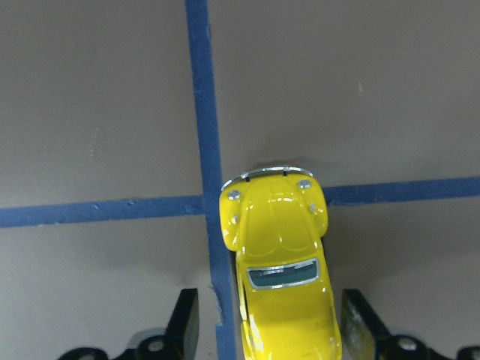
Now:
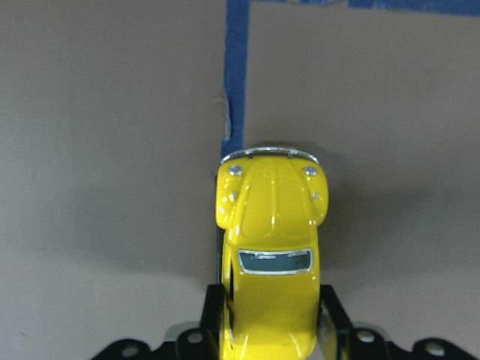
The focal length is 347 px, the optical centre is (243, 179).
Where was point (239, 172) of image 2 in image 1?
moved
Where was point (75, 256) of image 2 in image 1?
out of view
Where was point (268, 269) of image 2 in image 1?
moved
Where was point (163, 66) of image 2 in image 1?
[162, 293]
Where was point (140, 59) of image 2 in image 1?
[144, 290]
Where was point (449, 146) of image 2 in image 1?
[416, 324]
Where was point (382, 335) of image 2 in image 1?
on the gripper
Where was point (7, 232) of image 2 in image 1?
out of view
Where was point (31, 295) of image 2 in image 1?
out of view
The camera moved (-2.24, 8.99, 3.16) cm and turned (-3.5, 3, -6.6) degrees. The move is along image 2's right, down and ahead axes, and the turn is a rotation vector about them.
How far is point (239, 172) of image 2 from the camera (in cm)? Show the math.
Match in image 1: it moved, so can't triangulate
Depth ≈ 13.8 cm
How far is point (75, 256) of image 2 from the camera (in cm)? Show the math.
Match in image 1: out of view, so can't triangulate
Depth ≈ 16.3 cm
